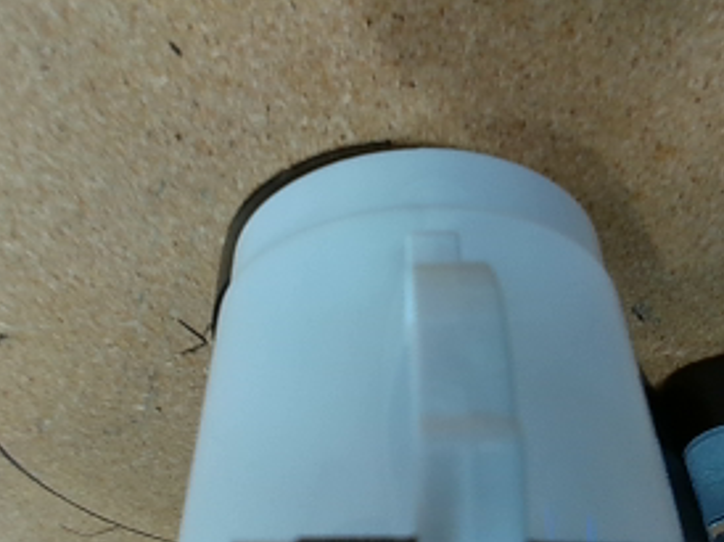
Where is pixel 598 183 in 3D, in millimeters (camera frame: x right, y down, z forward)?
(76, -28, 259)

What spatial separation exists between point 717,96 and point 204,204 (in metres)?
0.160

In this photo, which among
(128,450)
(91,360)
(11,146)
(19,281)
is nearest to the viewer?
(11,146)

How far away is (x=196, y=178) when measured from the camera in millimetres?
255

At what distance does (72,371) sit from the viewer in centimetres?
33.1

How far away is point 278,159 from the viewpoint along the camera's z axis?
24.9 centimetres

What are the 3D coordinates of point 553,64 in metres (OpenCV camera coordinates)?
(0.054, -0.058, 0.225)

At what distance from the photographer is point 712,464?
1.039ft

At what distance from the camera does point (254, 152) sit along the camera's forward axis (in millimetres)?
247

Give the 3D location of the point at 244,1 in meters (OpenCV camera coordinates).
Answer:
(-0.030, -0.070, 0.210)

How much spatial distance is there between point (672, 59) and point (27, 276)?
222 millimetres

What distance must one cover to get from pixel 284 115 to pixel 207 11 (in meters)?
0.037

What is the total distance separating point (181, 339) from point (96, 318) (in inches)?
1.27

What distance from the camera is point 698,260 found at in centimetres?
28.7

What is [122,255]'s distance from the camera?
11.04 inches

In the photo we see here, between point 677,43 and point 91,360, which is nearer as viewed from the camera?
point 677,43

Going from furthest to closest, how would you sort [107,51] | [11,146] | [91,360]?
1. [91,360]
2. [11,146]
3. [107,51]

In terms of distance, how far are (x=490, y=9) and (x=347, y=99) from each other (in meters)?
0.047

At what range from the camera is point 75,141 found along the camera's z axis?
24.4 cm

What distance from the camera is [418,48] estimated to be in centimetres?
22.1

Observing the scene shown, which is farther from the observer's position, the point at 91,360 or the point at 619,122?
the point at 91,360

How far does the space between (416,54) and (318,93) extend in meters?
0.030

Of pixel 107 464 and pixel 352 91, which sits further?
pixel 107 464
